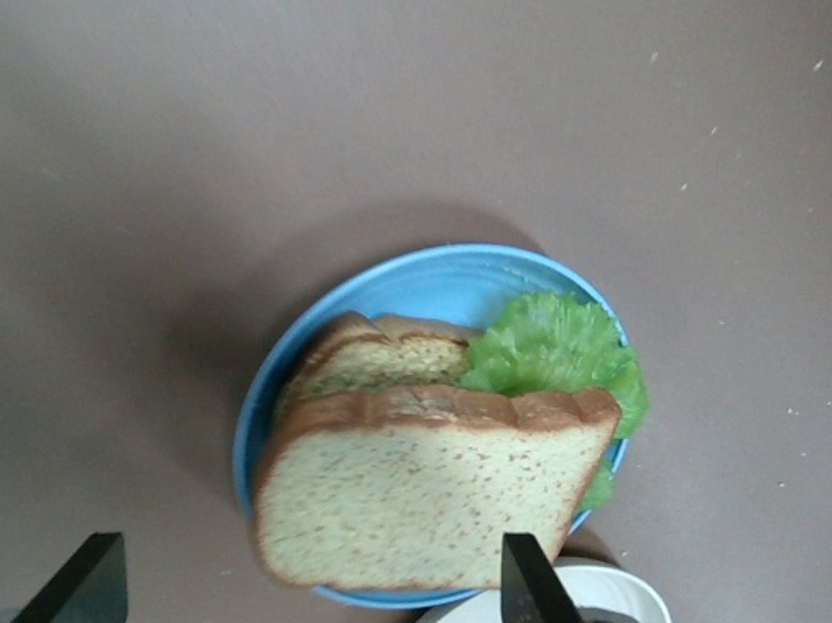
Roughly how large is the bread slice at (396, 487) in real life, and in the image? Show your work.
Physical span ≈ 13.3 cm
Edge pixels: (255, 487), (586, 487)
Apparent span = 586 - 255 = 331 px
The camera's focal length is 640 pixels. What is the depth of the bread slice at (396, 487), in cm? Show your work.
Distance from the camera = focal length × physical span / apparent span = 640 × 13.3 / 331 = 25.7 cm
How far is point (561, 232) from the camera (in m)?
0.287
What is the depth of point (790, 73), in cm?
28.5
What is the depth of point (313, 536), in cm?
24.7
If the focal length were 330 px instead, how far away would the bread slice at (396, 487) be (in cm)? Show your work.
Distance from the camera = focal length × physical span / apparent span = 330 × 13.3 / 331 = 13.3 cm
